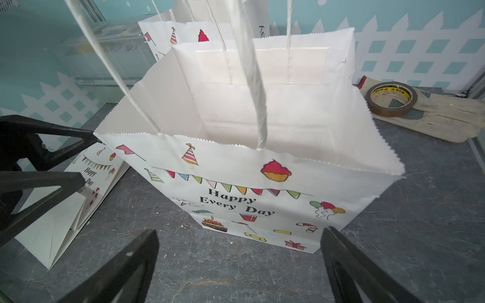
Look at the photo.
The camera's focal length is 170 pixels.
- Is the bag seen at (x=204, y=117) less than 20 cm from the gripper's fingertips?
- No.
